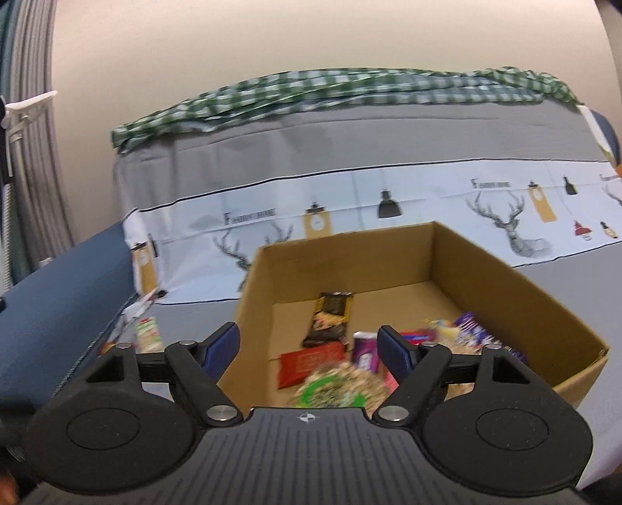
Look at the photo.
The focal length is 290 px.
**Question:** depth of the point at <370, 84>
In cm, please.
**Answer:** 63.1

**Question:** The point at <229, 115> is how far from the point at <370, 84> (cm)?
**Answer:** 36.4

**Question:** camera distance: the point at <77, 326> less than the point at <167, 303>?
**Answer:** Yes.

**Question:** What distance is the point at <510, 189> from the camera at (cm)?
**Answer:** 61.8

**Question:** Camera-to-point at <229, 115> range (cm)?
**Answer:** 63.1

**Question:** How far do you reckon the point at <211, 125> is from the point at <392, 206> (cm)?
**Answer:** 48.4

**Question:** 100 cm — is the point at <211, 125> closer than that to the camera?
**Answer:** Yes.

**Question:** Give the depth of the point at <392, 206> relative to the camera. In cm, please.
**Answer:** 65.1

